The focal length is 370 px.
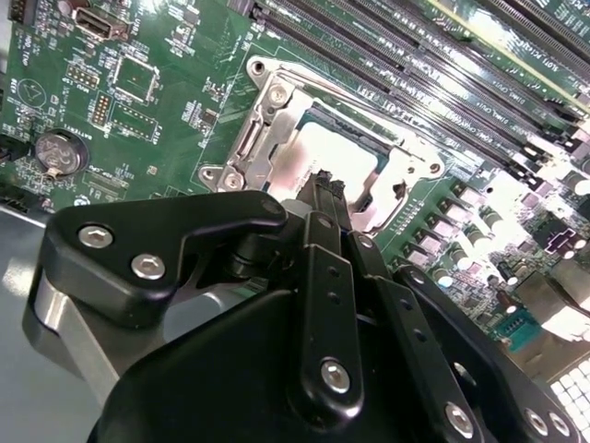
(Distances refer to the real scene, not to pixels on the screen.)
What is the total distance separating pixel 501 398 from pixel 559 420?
0.013 metres

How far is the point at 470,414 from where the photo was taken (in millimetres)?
68

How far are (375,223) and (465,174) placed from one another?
0.164 feet

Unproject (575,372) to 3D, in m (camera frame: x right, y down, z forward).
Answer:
(0.147, 0.080, 0.188)

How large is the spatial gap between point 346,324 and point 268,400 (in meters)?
0.023

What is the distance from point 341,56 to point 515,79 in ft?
0.245

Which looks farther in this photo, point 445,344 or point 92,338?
point 445,344

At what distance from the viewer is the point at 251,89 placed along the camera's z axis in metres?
0.159

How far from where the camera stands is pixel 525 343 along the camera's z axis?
217mm

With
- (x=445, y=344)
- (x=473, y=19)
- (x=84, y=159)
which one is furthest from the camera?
(x=84, y=159)

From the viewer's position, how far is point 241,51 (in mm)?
151

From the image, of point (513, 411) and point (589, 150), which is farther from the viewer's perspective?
point (589, 150)

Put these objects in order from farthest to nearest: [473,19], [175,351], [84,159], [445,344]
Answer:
[84,159] > [473,19] > [445,344] > [175,351]

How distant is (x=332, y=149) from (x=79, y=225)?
113 mm

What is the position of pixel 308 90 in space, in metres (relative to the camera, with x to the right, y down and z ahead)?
(0.006, -0.055, 0.156)

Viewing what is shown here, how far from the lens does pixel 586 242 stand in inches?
7.59

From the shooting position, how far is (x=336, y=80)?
0.507ft

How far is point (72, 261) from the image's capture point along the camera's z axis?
66 mm

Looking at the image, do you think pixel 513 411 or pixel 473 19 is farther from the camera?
pixel 473 19

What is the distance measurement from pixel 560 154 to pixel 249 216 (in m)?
0.141

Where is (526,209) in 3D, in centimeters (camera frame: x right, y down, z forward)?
(11.9, -0.5, 18.6)

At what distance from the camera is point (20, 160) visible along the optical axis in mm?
178

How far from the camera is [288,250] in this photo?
114 mm
